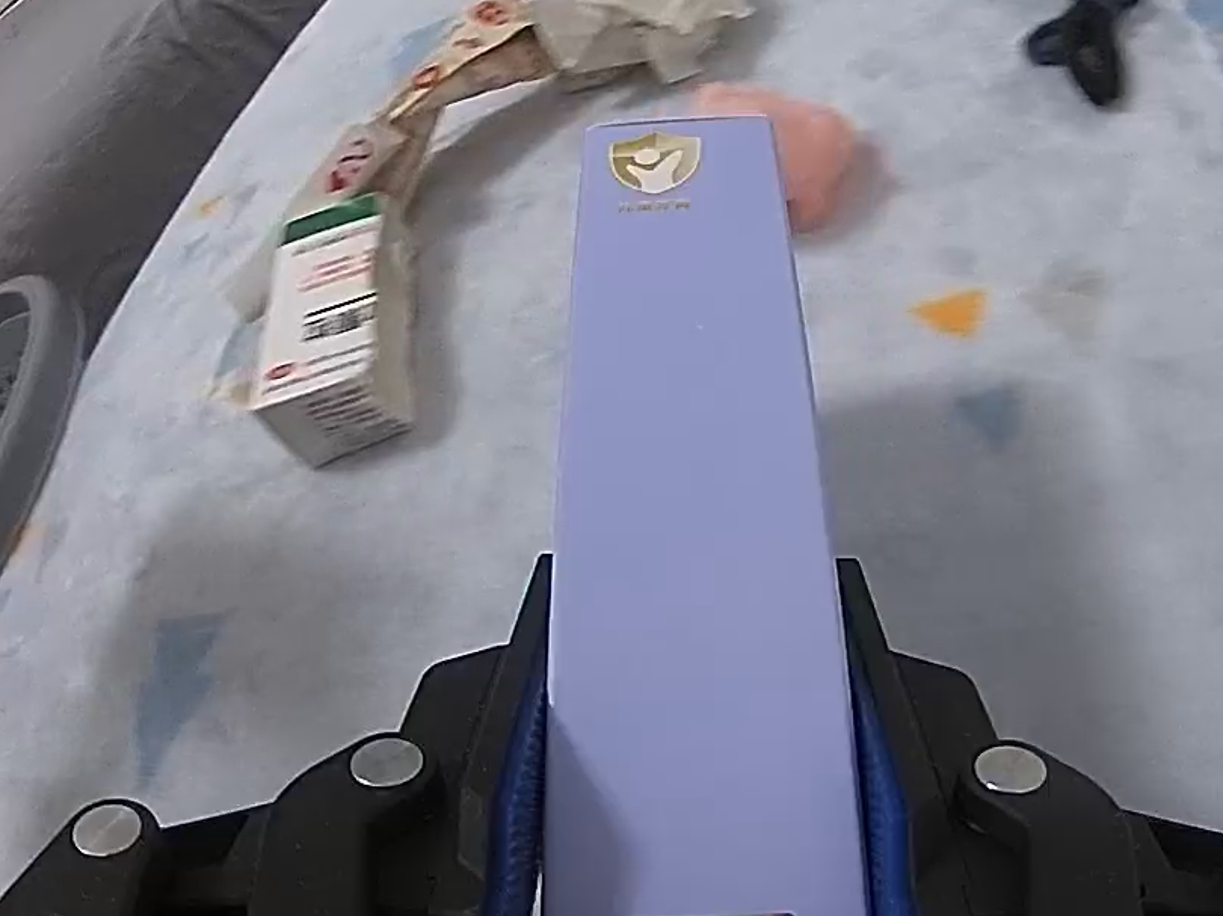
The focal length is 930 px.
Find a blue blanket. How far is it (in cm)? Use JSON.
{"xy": [1220, 408], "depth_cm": 17.0}
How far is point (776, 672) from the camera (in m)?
0.093
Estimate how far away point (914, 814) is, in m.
0.074
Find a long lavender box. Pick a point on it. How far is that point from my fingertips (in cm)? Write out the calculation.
Where the fingertips would meet: pixel (703, 636), depth ≈ 12.9 cm
Long lavender box: pixel (696, 495), depth ≈ 10.7 cm
Forward = object depth - fingertip depth = 10.7 - 12.9 = -2.2 cm
Right of the fingertips ≈ -0.1 cm
Down from the fingertips ≈ -2.3 cm
Straight-line distance = sqrt(forward^2 + right^2 + down^2) = sqrt((-2.2)^2 + (-0.1)^2 + (-2.3)^2) = 3.2 cm
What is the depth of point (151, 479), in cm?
28.0
